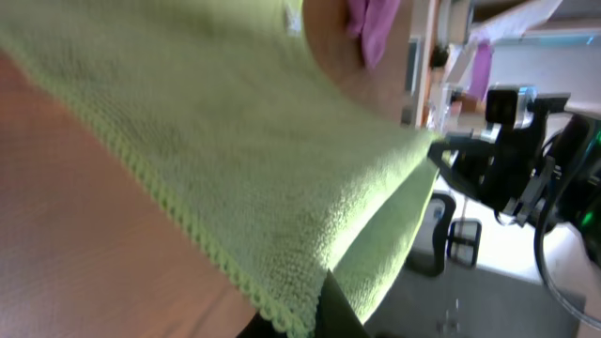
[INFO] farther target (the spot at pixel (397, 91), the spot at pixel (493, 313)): spot at pixel (493, 313)
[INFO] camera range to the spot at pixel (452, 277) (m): 3.23
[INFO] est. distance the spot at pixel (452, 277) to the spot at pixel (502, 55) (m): 2.27
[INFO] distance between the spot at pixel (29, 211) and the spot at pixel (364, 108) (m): 0.55
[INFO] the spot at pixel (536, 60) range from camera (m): 2.72
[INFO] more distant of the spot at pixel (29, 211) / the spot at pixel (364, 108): spot at pixel (364, 108)
